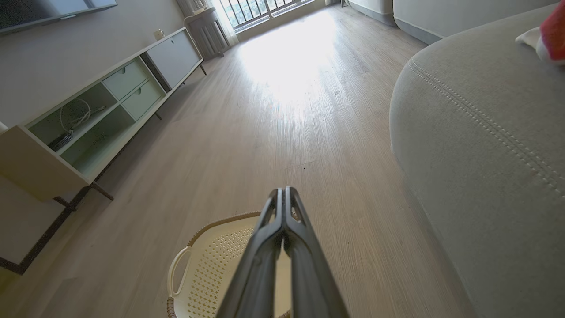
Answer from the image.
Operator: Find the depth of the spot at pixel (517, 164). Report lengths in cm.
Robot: around 20.1 centimeters
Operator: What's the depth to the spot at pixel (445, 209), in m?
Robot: around 0.331 meters
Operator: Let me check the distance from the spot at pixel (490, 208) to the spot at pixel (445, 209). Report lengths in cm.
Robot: around 10.6 centimeters
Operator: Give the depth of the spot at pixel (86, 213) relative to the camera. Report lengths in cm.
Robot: around 118.7 centimeters
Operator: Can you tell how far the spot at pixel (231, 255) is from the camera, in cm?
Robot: around 56.4 centimeters
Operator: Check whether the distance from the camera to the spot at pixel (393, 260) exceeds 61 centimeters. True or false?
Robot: false
